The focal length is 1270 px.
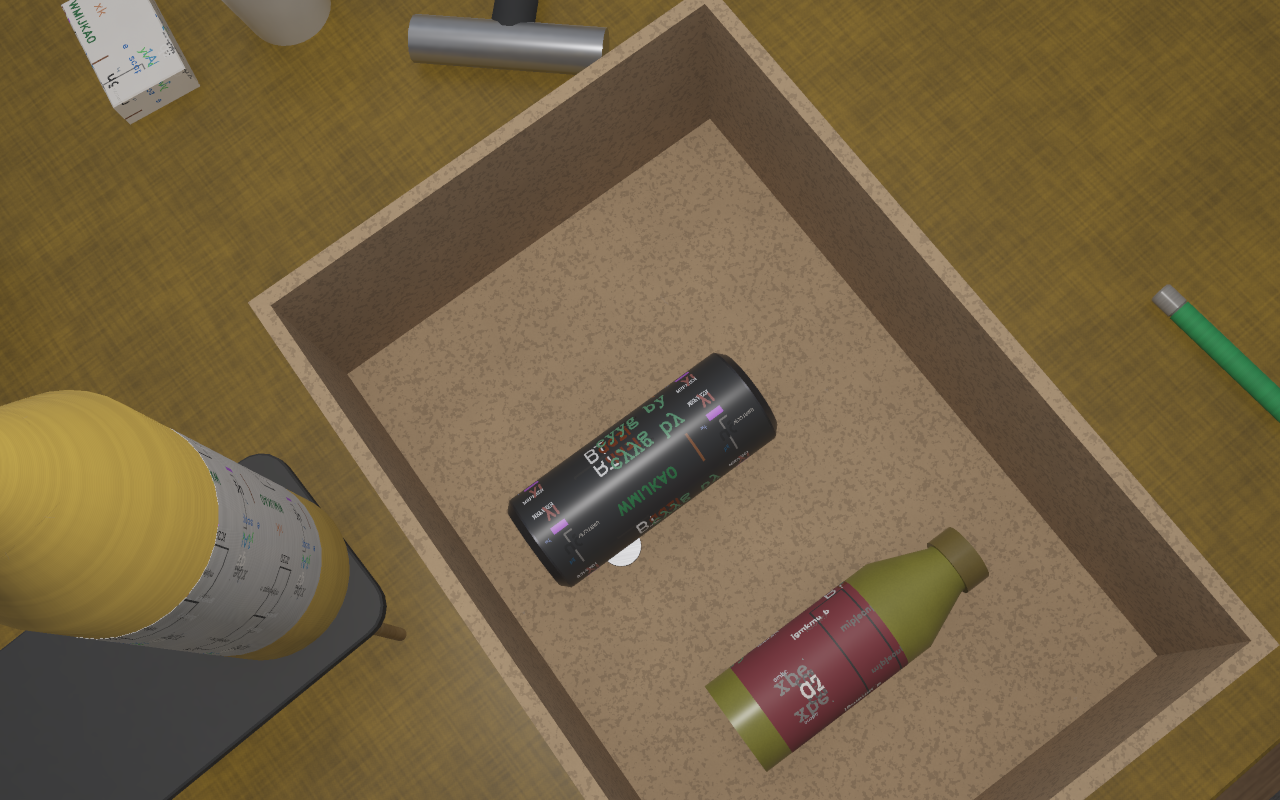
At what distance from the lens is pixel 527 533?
0.605m

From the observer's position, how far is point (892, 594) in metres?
0.589

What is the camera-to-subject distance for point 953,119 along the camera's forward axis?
0.700m

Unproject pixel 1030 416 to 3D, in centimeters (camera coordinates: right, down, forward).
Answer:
(17.4, 0.7, 56.4)

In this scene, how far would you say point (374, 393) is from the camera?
0.683 meters

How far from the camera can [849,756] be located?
24.37 inches

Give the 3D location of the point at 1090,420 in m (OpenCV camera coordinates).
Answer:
(0.232, 0.011, 0.654)

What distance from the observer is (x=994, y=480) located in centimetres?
64.7

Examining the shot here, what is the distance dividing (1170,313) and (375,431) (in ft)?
1.346

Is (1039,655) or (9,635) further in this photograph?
(9,635)

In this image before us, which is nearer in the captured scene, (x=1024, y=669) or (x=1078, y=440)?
(x=1078, y=440)

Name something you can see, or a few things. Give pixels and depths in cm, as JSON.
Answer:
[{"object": "bottle", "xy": [844, 646], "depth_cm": 58.4}, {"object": "hammer", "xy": [506, 41], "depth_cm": 70.4}]

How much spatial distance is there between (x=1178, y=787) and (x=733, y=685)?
22.1cm

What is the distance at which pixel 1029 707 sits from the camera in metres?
0.618

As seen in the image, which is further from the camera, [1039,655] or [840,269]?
[840,269]

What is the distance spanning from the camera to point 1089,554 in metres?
0.613

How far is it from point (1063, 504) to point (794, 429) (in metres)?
0.139

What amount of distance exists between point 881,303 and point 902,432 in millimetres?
68
